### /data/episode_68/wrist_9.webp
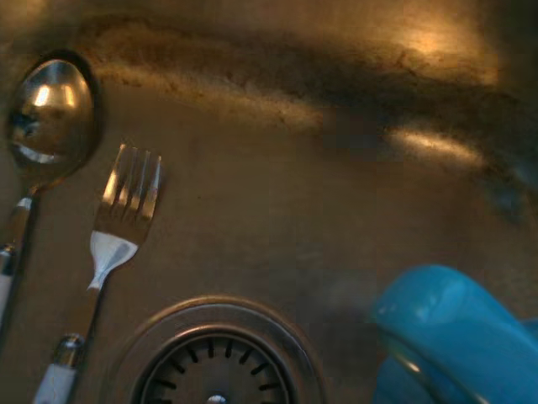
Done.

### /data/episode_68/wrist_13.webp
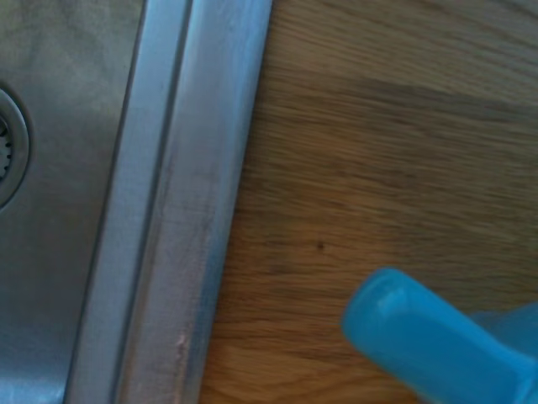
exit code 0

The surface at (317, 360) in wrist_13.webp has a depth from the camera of 0.183 meters.
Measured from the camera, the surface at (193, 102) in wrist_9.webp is 0.311 meters away.
